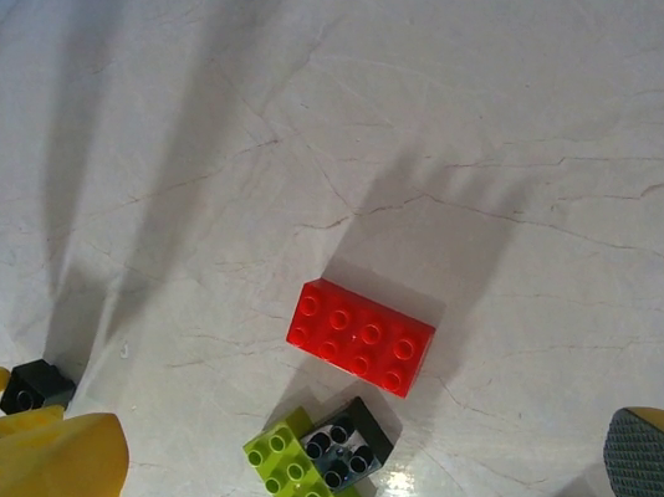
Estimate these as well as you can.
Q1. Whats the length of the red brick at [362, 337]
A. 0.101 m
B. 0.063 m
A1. B

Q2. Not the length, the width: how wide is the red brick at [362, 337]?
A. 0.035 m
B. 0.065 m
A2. A

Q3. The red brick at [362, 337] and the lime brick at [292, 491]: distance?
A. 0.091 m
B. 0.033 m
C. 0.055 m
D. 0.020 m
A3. A

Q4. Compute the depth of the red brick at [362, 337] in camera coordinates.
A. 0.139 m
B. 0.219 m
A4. B

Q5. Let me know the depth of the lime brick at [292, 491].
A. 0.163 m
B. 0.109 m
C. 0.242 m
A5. C

